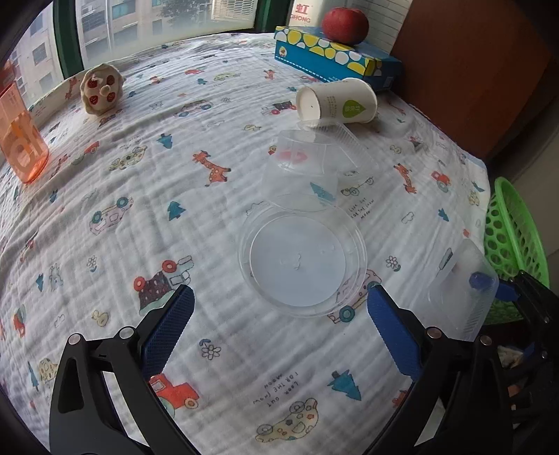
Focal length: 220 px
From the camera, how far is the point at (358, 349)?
About 0.131 m
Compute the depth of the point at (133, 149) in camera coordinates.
About 0.192 m
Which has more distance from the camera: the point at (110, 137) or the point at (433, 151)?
The point at (433, 151)
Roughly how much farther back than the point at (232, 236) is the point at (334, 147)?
About 0.071 m
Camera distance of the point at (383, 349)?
About 0.131 m
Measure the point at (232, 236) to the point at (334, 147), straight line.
About 0.158 m
